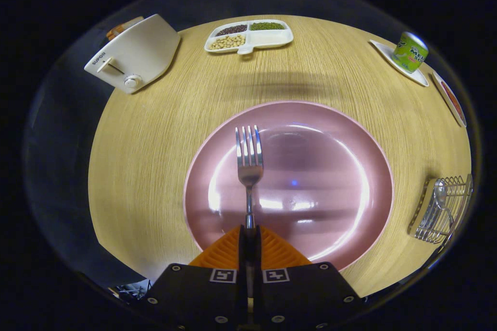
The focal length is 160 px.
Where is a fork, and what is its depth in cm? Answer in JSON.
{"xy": [249, 159], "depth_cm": 14.7}
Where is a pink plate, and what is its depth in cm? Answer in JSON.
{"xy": [324, 188], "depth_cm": 14.2}
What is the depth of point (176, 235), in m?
0.173
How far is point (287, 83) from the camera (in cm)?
17.3
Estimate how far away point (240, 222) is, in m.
0.151
